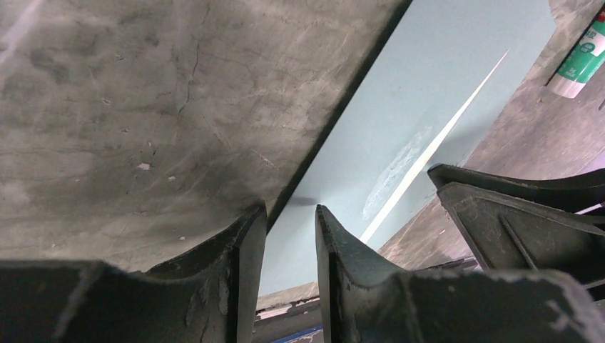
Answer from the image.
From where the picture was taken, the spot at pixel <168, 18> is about 8.0 cm away.
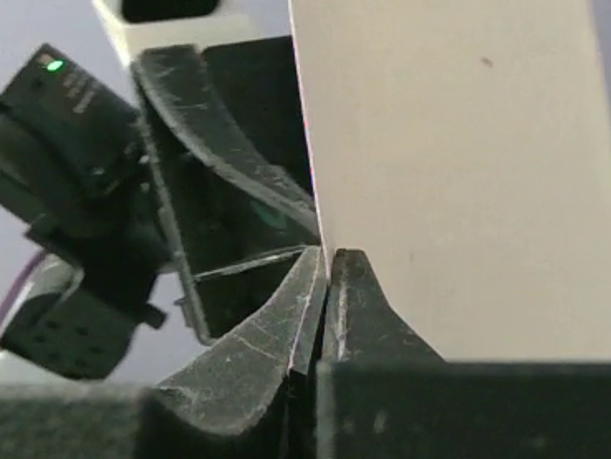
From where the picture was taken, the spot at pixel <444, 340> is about 18.5 cm away.
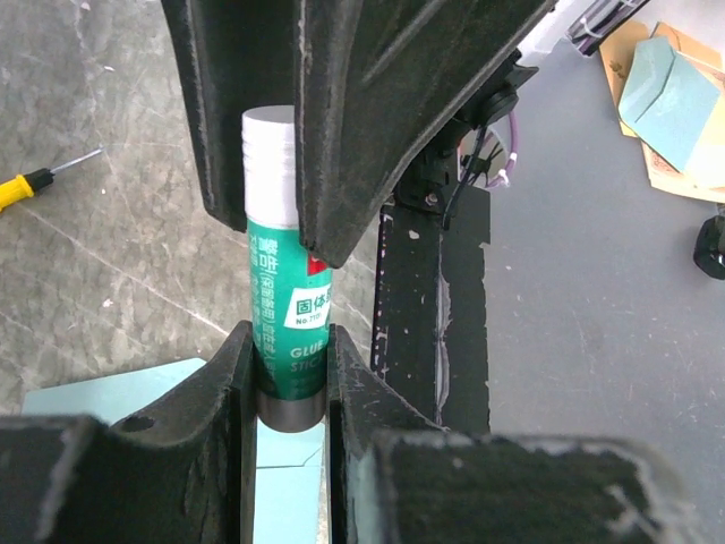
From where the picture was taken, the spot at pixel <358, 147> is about 9.3 cm away.
